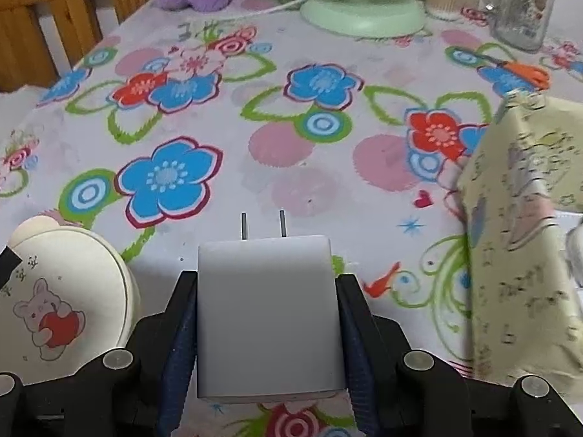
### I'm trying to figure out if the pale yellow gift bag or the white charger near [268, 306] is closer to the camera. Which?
the white charger

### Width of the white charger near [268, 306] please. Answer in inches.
around 1.5 inches

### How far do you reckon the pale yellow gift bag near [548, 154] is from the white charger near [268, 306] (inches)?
around 8.4 inches

